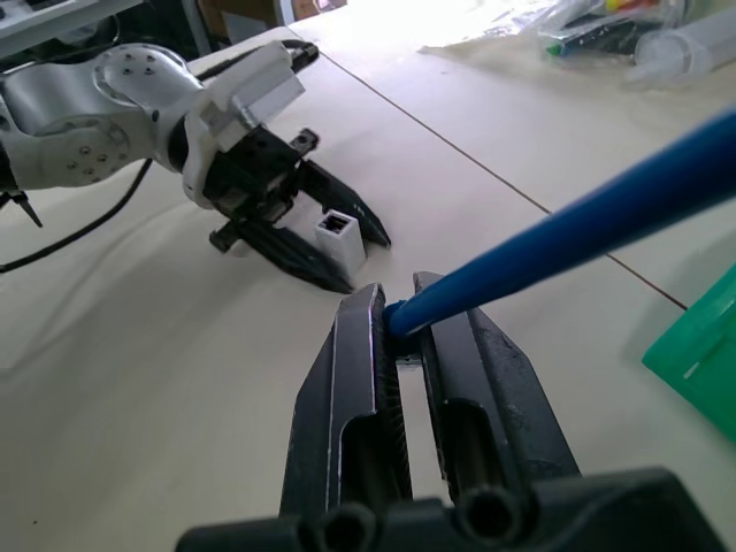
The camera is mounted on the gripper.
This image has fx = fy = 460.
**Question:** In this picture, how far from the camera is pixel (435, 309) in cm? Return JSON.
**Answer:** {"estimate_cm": 6.9}

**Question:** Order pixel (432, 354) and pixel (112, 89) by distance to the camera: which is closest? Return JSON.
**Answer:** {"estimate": "pixel (432, 354)"}

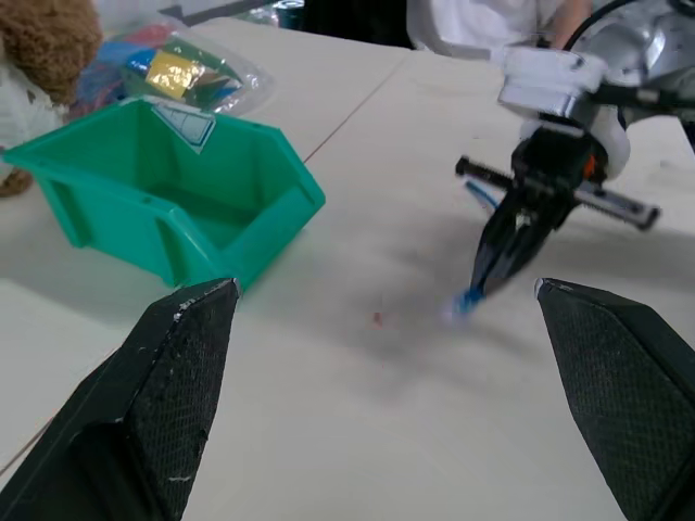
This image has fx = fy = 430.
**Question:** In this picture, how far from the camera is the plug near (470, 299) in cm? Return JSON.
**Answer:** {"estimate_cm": 27.4}

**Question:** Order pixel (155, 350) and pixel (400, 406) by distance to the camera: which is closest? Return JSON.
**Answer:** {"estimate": "pixel (155, 350)"}

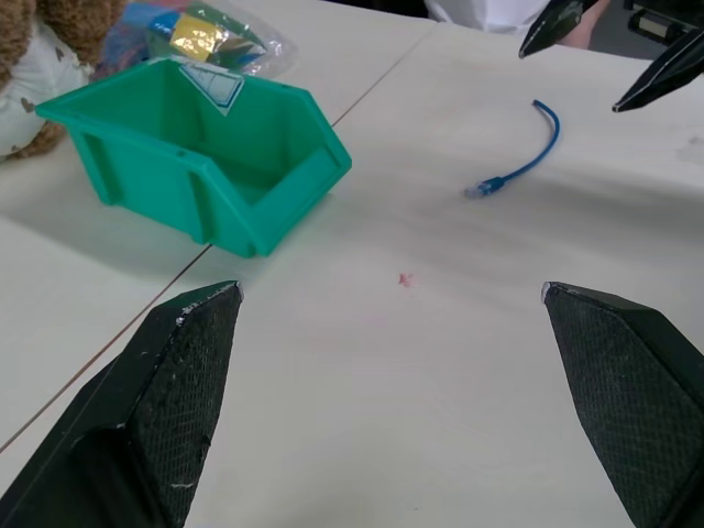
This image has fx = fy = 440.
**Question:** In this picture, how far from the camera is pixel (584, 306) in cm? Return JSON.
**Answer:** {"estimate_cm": 8.6}

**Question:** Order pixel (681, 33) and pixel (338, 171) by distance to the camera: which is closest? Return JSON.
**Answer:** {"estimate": "pixel (681, 33)"}

